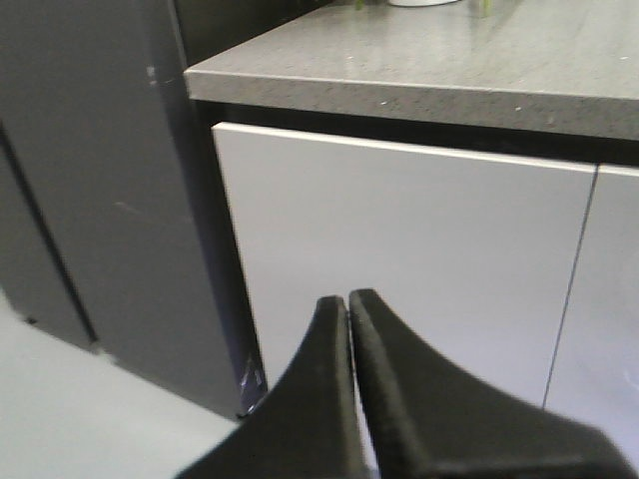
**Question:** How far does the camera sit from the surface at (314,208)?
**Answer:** 66 cm

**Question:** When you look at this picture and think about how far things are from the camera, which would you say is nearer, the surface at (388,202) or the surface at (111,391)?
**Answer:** the surface at (388,202)

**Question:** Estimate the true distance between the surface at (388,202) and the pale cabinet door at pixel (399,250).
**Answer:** 7 cm

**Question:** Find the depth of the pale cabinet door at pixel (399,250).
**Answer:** 62 cm

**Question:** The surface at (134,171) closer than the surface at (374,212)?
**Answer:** no

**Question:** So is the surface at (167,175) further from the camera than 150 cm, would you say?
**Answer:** no

